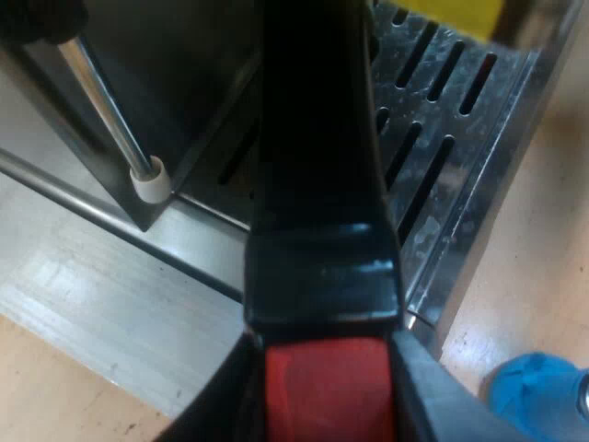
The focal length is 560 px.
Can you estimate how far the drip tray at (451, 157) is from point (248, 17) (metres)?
Roughly 0.106 metres in a straight line.

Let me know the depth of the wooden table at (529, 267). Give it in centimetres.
The camera is 28.5 centimetres from the wooden table at (529, 267).

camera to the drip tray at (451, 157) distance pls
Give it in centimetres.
Looks like 24.4 centimetres.

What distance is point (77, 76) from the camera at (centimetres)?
Point (77, 76) sits about 14.9 centimetres away.

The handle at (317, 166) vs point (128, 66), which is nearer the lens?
The handle at (317, 166) is closer.

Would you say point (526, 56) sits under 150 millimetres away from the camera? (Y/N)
N.

